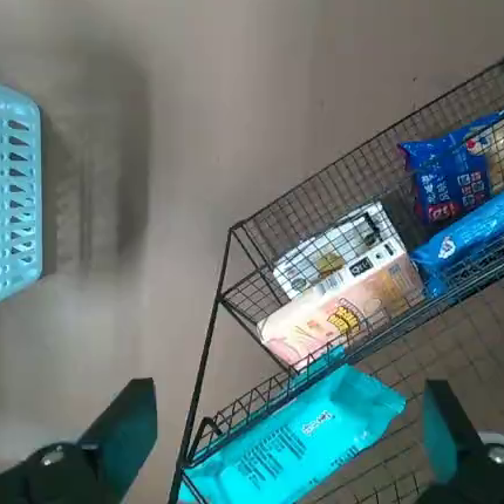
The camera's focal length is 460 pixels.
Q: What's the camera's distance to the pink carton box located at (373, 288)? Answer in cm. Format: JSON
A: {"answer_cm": 41.4}
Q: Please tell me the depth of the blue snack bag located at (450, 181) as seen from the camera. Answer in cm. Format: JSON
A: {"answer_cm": 53.6}
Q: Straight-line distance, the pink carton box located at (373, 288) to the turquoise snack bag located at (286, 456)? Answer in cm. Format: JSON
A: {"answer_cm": 20.5}
